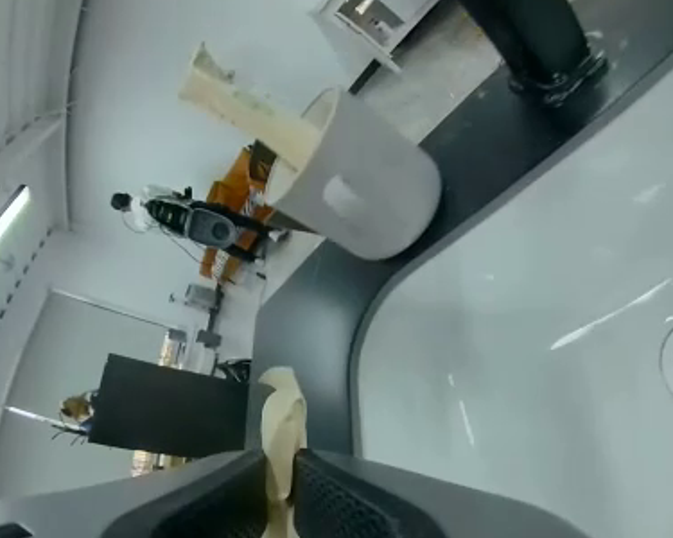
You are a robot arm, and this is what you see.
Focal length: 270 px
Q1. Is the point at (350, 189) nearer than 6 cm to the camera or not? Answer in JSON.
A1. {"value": false}

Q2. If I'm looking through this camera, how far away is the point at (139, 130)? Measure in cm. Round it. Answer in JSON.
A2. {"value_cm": 236}

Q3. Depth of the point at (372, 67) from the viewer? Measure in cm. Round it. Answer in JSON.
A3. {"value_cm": 236}

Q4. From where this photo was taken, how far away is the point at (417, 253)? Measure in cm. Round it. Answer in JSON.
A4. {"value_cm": 18}

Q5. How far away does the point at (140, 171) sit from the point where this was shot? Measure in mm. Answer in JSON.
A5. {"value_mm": 2703}

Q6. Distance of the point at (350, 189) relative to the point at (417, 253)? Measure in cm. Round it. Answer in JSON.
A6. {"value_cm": 7}

